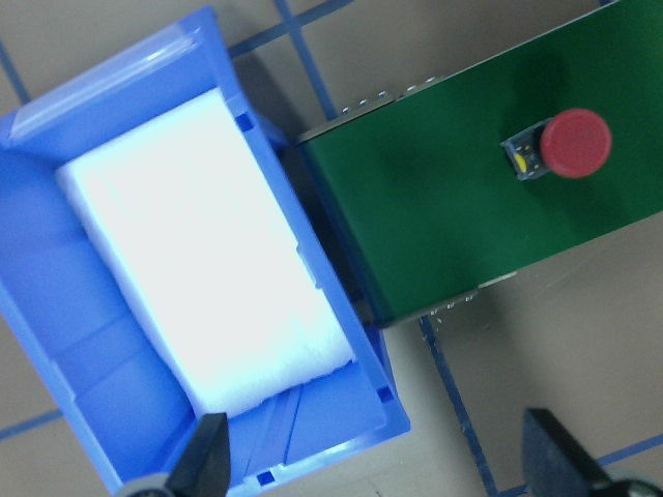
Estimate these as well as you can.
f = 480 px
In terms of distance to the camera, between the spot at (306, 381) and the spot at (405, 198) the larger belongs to the spot at (306, 381).
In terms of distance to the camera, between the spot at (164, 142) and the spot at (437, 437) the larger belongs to the spot at (437, 437).
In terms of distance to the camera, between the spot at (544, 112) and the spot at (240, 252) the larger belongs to the spot at (240, 252).
